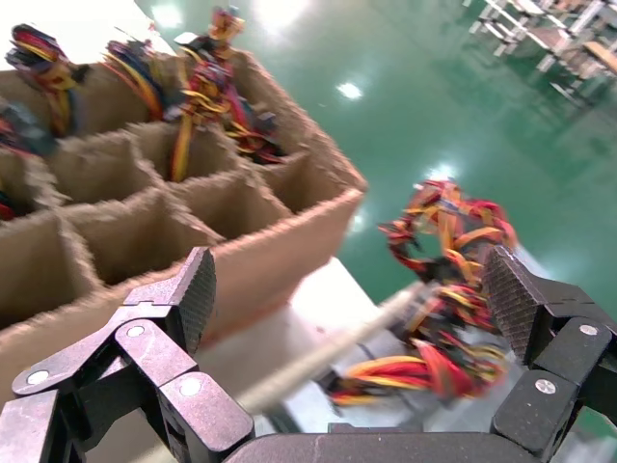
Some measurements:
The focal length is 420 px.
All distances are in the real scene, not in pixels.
The point at [126, 116] from the point at [160, 152], distance?
Looks like 8.7 centimetres.

What's the camera's distance to the point at [126, 116]?
About 52.1 centimetres from the camera.

Could you work out the distance between the point at [210, 237] and the point at [240, 142]?
My estimate is 16.9 centimetres.

